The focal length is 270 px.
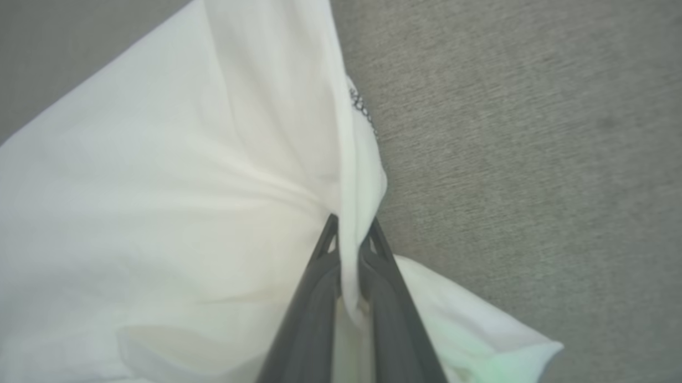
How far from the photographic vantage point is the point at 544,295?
103 millimetres

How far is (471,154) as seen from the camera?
0.110 metres

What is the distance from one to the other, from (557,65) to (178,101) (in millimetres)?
180

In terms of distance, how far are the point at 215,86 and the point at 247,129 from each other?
1.34 inches

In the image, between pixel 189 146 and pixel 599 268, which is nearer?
pixel 599 268

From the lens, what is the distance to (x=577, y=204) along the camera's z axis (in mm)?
100

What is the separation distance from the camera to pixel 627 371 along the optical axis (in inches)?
3.84

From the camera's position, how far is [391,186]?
0.382 feet

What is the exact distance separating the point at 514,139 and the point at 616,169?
3.6 cm

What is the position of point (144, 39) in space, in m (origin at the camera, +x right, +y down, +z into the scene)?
(-0.117, -0.092, 0.161)

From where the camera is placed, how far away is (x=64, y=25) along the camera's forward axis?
0.186 meters

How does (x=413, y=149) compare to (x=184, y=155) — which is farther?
(x=184, y=155)

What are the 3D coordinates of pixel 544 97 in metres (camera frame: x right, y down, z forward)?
(0.079, -0.036, 0.104)

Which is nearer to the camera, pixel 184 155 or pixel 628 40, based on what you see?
pixel 628 40

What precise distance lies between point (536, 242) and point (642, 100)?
0.211 feet

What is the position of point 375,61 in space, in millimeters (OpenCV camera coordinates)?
(16, -57, 120)

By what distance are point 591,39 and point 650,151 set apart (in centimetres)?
4.7

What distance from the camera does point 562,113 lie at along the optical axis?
0.334 feet

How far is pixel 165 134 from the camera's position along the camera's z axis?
14.9 cm

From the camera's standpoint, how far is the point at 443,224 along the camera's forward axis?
11.2 cm

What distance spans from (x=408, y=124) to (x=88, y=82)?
0.199 metres
